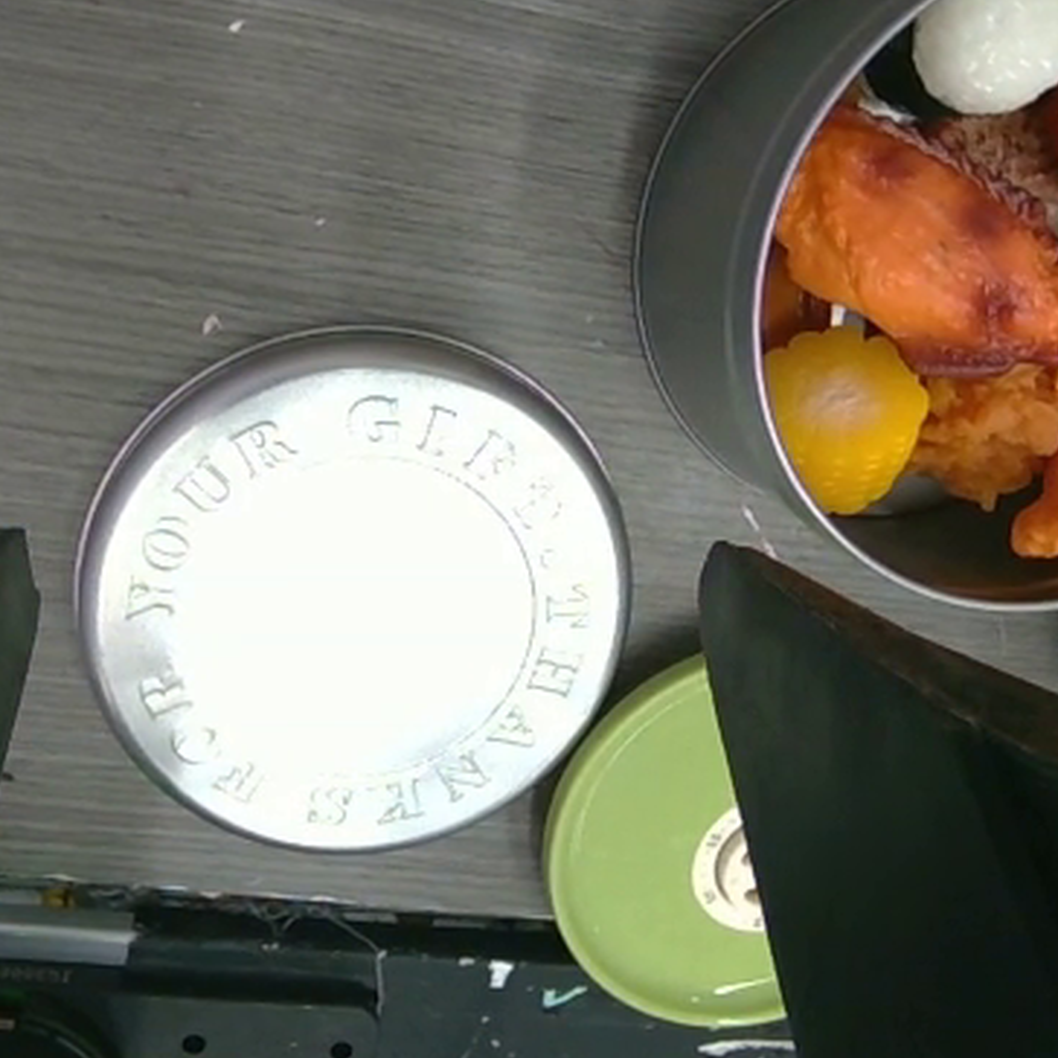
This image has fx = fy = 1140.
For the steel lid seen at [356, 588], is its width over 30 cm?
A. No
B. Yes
A
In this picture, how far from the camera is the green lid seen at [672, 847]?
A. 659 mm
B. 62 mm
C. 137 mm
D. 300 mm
D
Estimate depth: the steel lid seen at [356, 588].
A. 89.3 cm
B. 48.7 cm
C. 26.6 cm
C
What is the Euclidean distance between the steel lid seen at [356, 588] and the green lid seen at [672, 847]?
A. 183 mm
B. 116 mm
B
